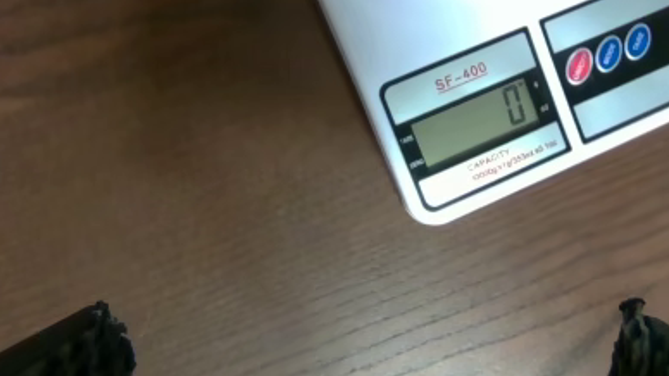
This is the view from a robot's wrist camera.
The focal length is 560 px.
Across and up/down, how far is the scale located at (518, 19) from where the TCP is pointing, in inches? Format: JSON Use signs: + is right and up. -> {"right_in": 2.3, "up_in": 0.7}
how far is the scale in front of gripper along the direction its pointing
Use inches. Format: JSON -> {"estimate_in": 6.2}
